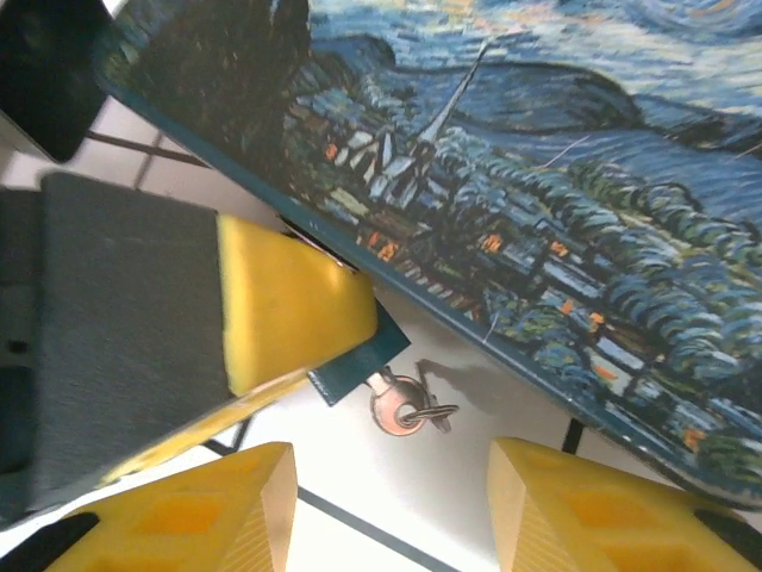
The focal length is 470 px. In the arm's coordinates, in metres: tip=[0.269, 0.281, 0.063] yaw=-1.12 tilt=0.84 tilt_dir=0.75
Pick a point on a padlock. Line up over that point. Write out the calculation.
Padlock: pixel (353, 370)
Where the gripper would land: (445, 459)
Offset right in the picture ≈ -0.011 m
Offset up in the picture ≈ 0.021 m
Picture right, in the arm's axes = (cos(yaw), sin(yaw)) = (cos(-1.12), sin(-1.12)) = (0.436, -0.900)
Picture up, in the arm's axes = (-sin(yaw), cos(yaw)) = (0.900, 0.436)
Move = offset right × picture right + offset up × picture up = -0.011 × (0.436, -0.900) + 0.021 × (0.900, 0.436) = (0.014, 0.019) m
Target = tip + move = (0.269, 0.281) + (0.014, 0.019) = (0.283, 0.300) m
Distance to move = √(0.014² + 0.019²) = 0.024 m
Lined up before moving (within 0.02 m)? 0.024 ≥ 0.02, so no
